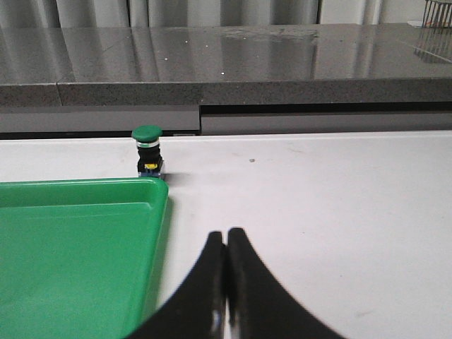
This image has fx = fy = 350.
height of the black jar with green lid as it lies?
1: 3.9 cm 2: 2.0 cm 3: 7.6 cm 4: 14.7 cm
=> 3
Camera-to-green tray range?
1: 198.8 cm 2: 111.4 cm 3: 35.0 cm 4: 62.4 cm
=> 3
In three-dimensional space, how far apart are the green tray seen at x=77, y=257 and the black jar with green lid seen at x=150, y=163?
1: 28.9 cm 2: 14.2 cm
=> 2
